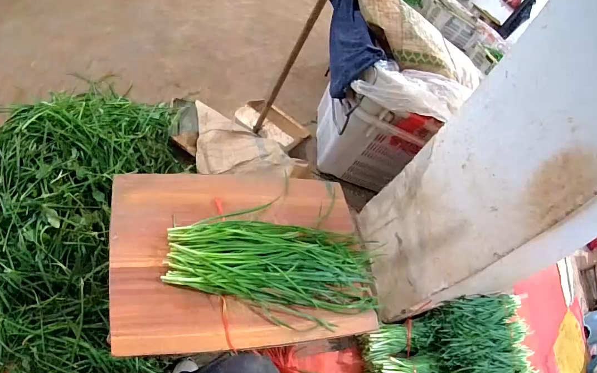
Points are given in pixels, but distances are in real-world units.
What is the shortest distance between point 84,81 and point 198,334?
1.165m

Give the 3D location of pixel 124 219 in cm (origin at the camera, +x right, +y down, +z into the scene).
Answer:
(-33.8, 5.6, 60.5)

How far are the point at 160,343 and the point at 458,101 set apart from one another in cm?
97.6

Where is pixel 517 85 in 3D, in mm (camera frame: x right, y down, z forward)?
(518, -256, 659)

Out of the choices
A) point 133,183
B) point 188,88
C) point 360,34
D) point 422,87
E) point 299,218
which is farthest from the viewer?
point 188,88

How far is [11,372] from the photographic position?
1.696 ft

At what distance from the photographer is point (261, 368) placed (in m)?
0.418

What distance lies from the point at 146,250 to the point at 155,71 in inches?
41.87

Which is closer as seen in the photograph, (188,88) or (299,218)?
(299,218)

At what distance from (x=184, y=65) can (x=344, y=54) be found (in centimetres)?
76.9

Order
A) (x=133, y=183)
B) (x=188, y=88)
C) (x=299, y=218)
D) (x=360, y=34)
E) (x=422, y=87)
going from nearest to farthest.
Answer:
1. (x=133, y=183)
2. (x=299, y=218)
3. (x=422, y=87)
4. (x=360, y=34)
5. (x=188, y=88)

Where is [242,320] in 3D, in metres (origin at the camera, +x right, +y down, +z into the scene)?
(-0.099, 0.244, 0.585)

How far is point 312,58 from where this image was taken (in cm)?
200.2

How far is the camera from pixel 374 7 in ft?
3.299

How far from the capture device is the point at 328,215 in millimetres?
819

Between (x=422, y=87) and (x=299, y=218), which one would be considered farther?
(x=422, y=87)

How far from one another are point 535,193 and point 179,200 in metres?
0.766

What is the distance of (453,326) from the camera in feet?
3.224

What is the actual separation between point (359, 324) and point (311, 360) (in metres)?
0.300

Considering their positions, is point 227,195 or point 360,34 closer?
point 227,195

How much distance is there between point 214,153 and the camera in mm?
1096

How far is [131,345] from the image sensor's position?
485 mm

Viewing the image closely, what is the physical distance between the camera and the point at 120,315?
50.9 cm
